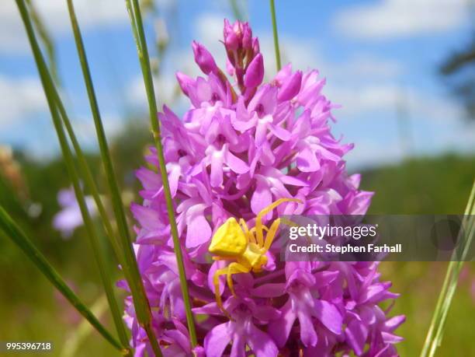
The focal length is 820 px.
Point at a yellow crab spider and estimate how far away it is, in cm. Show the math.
Pixel: (242, 246)
Opposite edges: (214, 293), (281, 198)
Span in pixels = sqrt((281 - 214)^2 + (293 - 198)^2) = 116 px
Actual span ≈ 1.5 cm
Distance from the camera = focal length * actual span / span in pixels = 820 * 1.5 / 116 = 10.6 cm
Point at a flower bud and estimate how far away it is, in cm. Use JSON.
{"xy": [254, 72], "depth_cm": 11.9}
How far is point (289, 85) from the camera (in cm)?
11.9
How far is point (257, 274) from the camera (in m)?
0.113
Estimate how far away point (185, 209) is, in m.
0.114
